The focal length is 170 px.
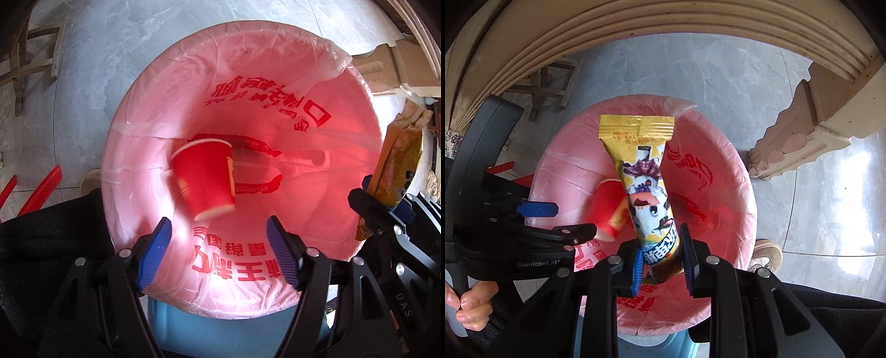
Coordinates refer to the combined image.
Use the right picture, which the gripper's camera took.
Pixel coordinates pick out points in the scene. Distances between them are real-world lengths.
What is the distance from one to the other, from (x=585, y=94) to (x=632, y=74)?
0.19 meters

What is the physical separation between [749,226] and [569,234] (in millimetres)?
143

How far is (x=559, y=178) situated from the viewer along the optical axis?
20.4 centimetres

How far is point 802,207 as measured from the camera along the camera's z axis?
1.096 ft

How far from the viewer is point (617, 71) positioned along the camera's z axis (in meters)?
0.50

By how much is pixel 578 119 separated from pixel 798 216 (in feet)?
1.66

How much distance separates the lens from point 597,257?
237 millimetres

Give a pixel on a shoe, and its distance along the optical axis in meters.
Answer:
(767,253), 0.289 meters

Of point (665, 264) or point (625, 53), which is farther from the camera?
point (625, 53)

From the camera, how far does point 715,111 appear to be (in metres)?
0.41

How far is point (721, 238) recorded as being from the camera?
17.0cm

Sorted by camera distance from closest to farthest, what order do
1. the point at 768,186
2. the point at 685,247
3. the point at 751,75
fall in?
the point at 685,247 < the point at 768,186 < the point at 751,75

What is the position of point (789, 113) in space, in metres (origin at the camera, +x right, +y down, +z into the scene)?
(0.162, -0.093, 0.158)

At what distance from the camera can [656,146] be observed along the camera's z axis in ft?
0.26

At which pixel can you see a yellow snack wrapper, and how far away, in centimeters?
(642, 171), 7.6 centimeters

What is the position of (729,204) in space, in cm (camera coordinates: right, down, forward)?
(5.9, 1.6, 14.2)

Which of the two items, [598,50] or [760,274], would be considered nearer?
[760,274]

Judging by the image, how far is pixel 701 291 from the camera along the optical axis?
6.4 cm

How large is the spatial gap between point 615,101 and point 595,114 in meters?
0.03
